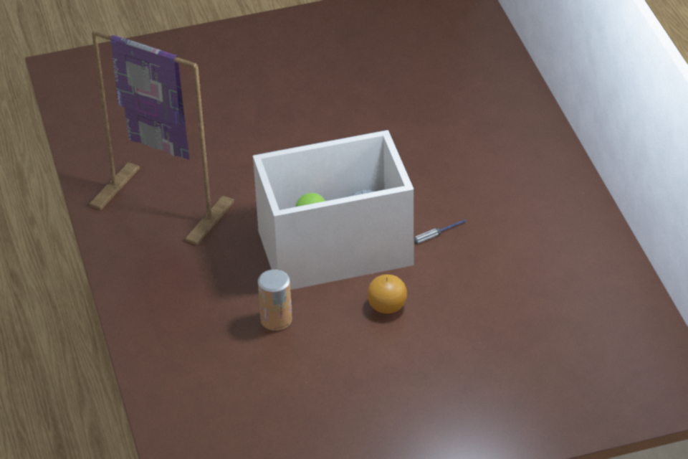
Operator: What's the distance from my viewpoint to the screwdriver at (431, 234)?
Robot: 456 cm.
Operator: how far away is the spot at pixel (527, 347) from the camera in this shot
Robot: 432 cm.
Operator: Is the can at (274, 300) out past 1000 cm from the camera? (Y/N)
Robot: N.
Operator: Let me know the depth of the spot at pixel (283, 257).
Robot: 440 cm.
Operator: Tell me the distance between the screwdriver at (431, 234) and the can at (274, 300).
Robot: 44 cm.
Operator: Straight-line distance, the spot at pixel (283, 257) to the spot at pixel (351, 186)?
Robot: 27 cm.
Operator: I'd like the distance from the camera to the spot at pixel (286, 279).
Robot: 431 cm.
